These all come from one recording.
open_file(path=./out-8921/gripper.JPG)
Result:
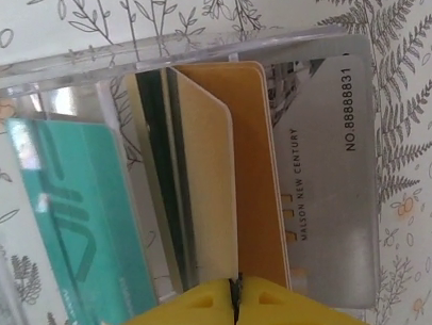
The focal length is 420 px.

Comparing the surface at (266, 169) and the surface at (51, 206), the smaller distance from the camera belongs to the surface at (266, 169).
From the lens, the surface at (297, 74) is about 11.6 cm away.
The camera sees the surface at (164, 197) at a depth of 11.2 cm.
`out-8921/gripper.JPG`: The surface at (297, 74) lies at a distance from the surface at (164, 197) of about 5.0 cm.
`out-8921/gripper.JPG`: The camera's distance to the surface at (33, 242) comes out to 14.9 cm.
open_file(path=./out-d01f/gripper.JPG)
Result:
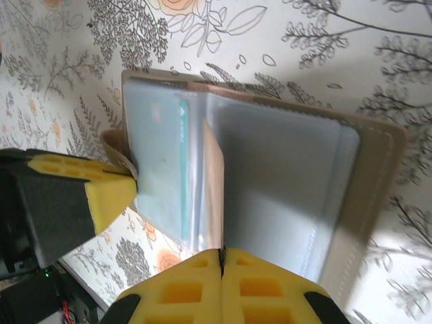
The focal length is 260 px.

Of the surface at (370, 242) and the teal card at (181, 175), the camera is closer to the surface at (370, 242).
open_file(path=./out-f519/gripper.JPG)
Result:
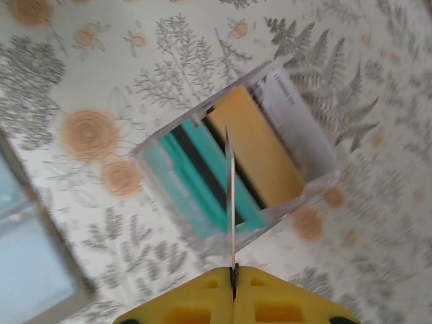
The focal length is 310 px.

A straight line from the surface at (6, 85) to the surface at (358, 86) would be 31.5 cm long.
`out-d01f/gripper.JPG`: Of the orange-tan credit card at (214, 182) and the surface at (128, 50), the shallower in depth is the orange-tan credit card at (214, 182).
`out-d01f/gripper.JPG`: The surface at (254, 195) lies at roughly 12.5 cm from the camera.
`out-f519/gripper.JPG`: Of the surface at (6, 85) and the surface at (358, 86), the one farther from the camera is the surface at (358, 86).
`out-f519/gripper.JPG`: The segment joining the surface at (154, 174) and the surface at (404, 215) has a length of 26.4 cm.
